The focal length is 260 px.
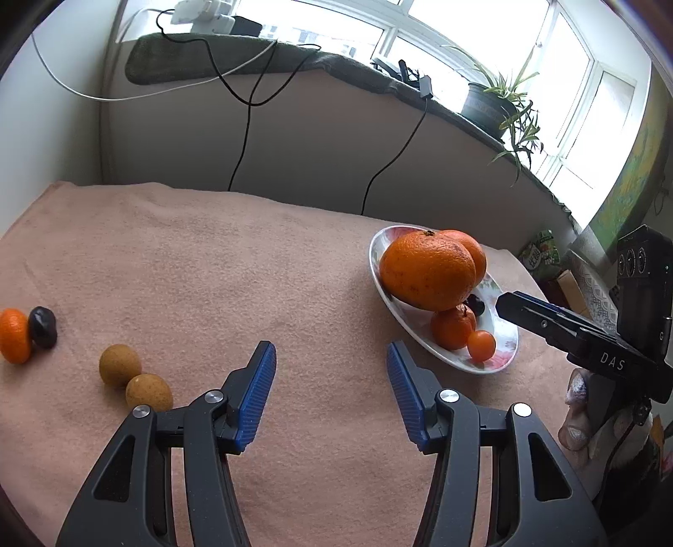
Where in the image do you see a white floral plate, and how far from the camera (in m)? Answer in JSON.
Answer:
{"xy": [500, 353], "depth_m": 0.187}

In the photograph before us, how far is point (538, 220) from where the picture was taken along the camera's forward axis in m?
0.63

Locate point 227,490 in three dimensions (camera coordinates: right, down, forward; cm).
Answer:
(-2.4, 4.8, 4.1)

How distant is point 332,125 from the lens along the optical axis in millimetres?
346

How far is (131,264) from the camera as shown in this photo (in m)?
0.15

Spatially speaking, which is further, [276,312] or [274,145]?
[274,145]

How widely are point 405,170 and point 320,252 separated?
295mm

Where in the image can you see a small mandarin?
(13, 335)

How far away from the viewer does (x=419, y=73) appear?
0.38 meters

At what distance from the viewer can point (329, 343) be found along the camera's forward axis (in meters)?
0.17

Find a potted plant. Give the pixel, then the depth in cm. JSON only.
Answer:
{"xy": [487, 105], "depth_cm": 40.5}

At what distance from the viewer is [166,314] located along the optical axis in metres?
0.14

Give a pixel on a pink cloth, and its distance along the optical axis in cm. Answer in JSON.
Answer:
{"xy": [253, 269], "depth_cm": 19.6}

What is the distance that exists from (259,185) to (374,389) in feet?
1.16

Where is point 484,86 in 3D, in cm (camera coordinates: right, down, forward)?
(34.8, -44.1, 38.7)

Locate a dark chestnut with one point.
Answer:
(42, 327)

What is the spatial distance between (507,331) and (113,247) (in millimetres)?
369

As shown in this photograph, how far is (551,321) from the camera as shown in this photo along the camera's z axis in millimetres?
114

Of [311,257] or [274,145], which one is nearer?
[311,257]

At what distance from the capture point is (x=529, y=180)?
50.4 centimetres

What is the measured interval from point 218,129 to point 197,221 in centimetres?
20.0

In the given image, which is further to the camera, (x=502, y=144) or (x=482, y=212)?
(x=482, y=212)
